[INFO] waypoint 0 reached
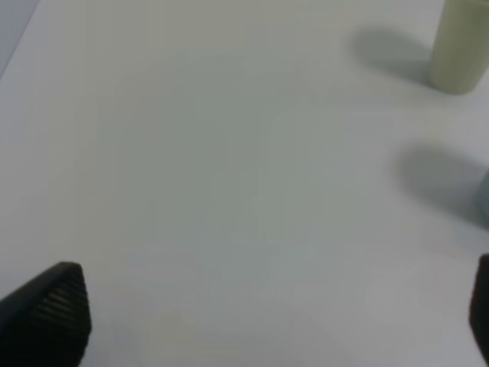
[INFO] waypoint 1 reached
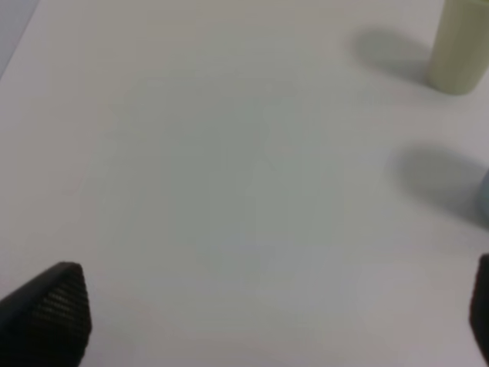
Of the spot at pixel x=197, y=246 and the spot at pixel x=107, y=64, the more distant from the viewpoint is the spot at pixel x=107, y=64.
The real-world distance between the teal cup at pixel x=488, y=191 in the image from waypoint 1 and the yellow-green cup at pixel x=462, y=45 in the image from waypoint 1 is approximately 12.5 cm.
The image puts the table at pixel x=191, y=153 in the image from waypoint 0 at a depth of 41.2 cm.
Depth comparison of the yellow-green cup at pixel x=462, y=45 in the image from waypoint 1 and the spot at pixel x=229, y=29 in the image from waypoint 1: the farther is the spot at pixel x=229, y=29 in the image from waypoint 1.
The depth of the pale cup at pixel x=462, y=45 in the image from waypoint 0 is 38.5 cm.
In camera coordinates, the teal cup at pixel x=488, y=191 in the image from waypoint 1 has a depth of 34.7 cm.
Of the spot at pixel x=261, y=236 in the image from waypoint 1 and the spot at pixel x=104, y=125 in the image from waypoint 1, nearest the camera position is the spot at pixel x=261, y=236 in the image from waypoint 1.
